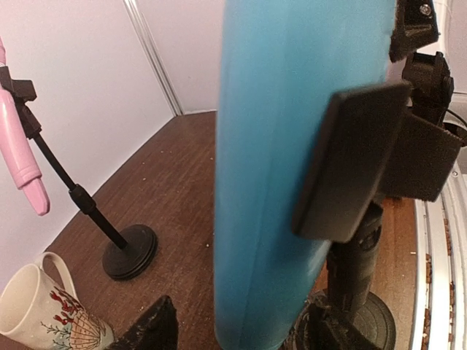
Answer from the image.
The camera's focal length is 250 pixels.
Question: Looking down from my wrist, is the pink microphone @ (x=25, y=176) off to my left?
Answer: yes

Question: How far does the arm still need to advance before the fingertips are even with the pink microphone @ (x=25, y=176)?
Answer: It's 0.098 m.

